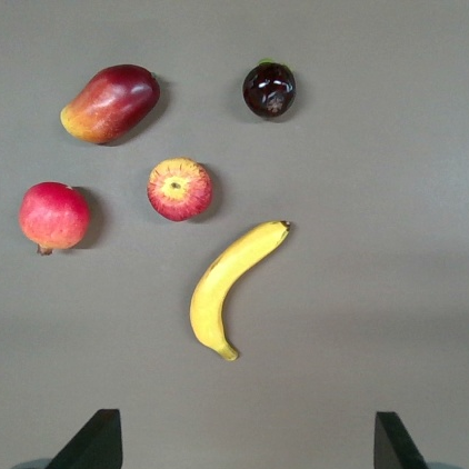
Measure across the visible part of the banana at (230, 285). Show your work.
Physical span ≈ 16.1 cm
Opposite edges: (206, 346), (255, 226)
Span in the image = √((255 − 206)² + (346 − 226)²) = 130 px
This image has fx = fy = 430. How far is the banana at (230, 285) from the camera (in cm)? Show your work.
Distance = focal length × physical span ÷ span in the image = 430 × 16.1 ÷ 130 = 53.3 cm
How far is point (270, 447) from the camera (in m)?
0.588
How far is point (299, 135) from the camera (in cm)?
53.2
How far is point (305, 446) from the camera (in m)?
0.586
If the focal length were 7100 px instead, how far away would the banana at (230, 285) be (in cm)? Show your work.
Distance = focal length × physical span ÷ span in the image = 7100 × 16.1 ÷ 130 = 879.3 cm
